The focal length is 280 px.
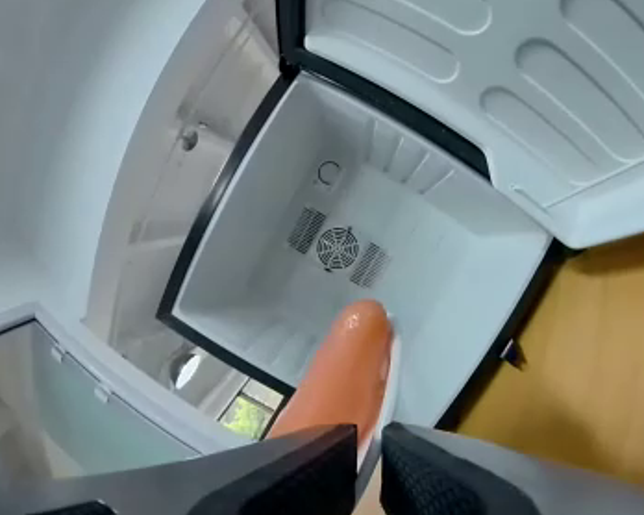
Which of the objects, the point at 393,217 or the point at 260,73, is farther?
the point at 260,73

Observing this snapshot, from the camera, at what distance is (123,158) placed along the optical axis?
1.12m

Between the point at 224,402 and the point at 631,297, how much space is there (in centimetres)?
433.7

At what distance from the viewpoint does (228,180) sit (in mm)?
355

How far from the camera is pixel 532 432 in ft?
0.71

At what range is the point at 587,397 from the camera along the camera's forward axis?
17.7 centimetres

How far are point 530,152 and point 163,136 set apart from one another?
1.52m

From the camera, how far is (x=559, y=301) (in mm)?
285

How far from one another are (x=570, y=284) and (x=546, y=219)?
5.38 inches

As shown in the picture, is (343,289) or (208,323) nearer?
(208,323)

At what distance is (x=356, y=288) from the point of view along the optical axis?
541 millimetres

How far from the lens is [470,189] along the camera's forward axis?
35.1 cm

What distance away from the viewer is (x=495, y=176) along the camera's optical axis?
23.7 centimetres

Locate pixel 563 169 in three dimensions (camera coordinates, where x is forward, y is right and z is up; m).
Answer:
(0.213, 0.236, 0.096)

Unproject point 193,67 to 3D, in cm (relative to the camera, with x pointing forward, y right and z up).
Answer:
(117.7, -62.7, 89.0)

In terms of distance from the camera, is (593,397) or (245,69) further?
(245,69)

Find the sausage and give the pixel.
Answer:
[335, 375]

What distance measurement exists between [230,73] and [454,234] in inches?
124.89
